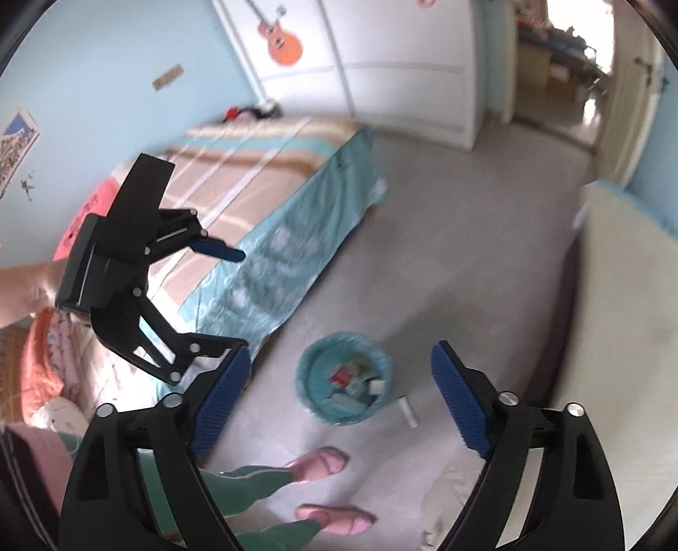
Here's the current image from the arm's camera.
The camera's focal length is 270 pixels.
> Which sits in front relative to the camera, pixel 398,341 or pixel 145,136?
pixel 398,341
> Quick one: depth of pixel 496,371, in cm? Digits only.
70.6
> Please determine whether pixel 402,227 is closer to the camera than pixel 456,453.
no
> camera to pixel 485,306 distance pls
Report lengths in cm. Digits only.
82.9
> From where this photo was taken, how far away is pixel 372,266, in cm? Digits only.
102.8
